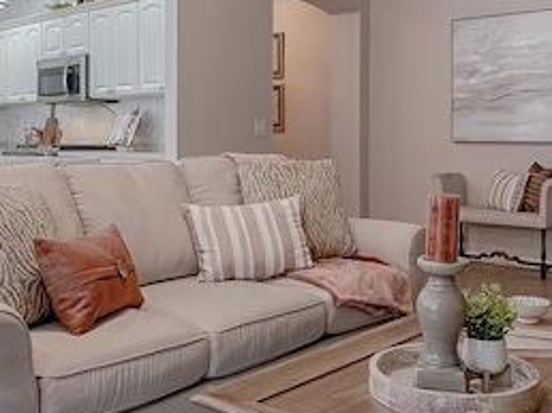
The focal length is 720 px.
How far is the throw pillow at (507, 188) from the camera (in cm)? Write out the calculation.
Edges: (511, 171), (502, 211)
True size ≈ 31.5 cm
Apparent size = √((511 − 502)² + (211 − 171)²) = 41 px
Depth = focal length × true size / apparent size = 720 × 31.5 / 41 = 553.2 cm
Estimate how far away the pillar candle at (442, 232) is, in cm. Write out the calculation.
Edges: (445, 192), (440, 263)
True size ≈ 15.1 cm
Apparent size = √((445 − 440)² + (263 − 192)²) = 71 px
Depth = focal length × true size / apparent size = 720 × 15.1 / 71 = 153.1 cm
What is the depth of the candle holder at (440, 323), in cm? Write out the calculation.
Edges: (440, 261), (440, 391)
True size ≈ 27.9 cm
Apparent size = 391 − 261 = 130 px
Depth = focal length × true size / apparent size = 720 × 27.9 / 130 = 154.5 cm
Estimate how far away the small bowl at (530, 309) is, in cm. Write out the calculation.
Edges: (509, 302), (551, 302)
True size ≈ 12.3 cm
Apparent size = 551 − 509 = 42 px
Depth = focal length × true size / apparent size = 720 × 12.3 / 42 = 210.9 cm
